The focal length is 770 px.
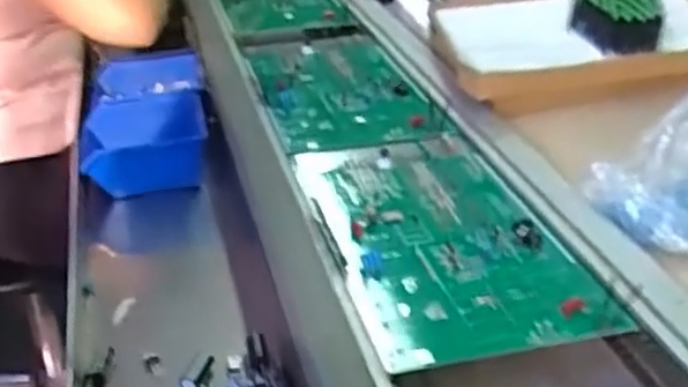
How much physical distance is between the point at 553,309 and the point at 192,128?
41.7cm

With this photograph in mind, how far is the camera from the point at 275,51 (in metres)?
1.064

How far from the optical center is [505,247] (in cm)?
63.7

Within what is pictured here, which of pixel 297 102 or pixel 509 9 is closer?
pixel 297 102

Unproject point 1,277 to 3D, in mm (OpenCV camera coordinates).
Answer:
(-525, 129, 1154)

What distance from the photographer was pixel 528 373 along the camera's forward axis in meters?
0.669

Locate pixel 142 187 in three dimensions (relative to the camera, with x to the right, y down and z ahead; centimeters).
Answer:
(-21.7, -0.6, 82.0)

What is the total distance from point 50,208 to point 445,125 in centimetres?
56.5

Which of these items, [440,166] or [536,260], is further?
[440,166]

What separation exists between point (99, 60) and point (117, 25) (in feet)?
0.179

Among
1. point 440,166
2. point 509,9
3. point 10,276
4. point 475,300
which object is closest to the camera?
point 475,300

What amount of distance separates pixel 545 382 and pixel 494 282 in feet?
0.424

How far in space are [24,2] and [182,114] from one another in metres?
0.323

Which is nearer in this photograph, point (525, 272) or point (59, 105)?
point (525, 272)

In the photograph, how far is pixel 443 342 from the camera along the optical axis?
0.534 m

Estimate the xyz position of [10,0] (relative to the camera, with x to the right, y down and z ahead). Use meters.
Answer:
(-0.444, -0.257, 1.005)

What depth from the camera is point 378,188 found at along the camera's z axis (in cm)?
72.0

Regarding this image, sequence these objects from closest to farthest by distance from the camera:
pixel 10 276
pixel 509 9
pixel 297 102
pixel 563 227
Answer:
pixel 563 227 → pixel 297 102 → pixel 509 9 → pixel 10 276

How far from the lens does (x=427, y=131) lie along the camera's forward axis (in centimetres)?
82.7

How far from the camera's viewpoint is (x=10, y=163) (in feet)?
3.432

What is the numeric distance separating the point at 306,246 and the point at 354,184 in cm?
11.7

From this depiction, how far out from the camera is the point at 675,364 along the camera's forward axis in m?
0.515

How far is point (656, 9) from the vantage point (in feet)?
2.698
